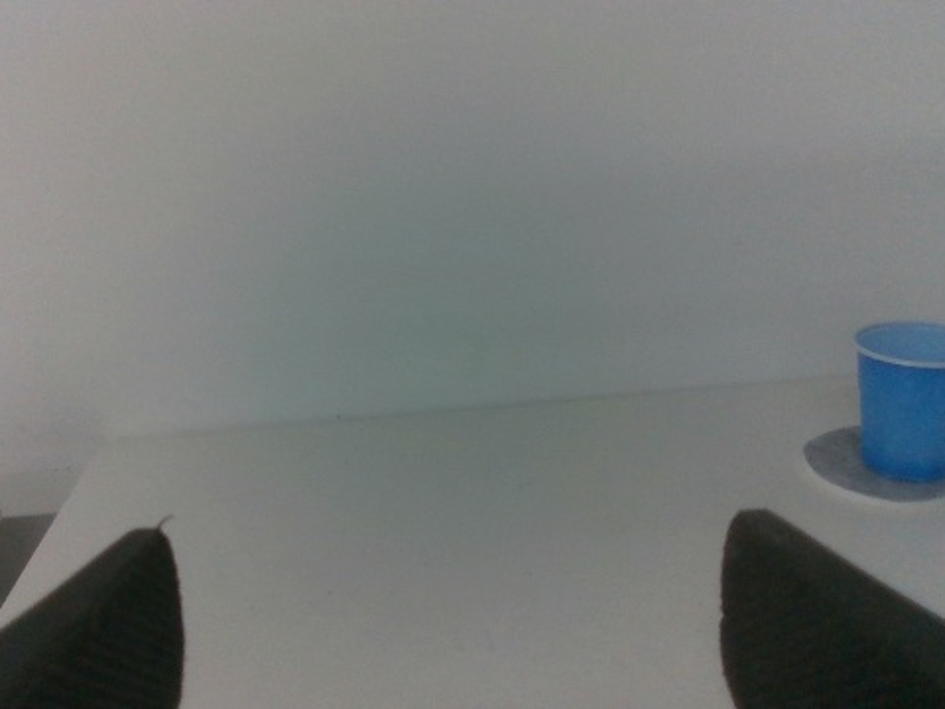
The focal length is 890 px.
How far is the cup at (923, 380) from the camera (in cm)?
52.4
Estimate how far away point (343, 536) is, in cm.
51.2
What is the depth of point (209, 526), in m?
0.535
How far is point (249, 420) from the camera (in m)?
0.659
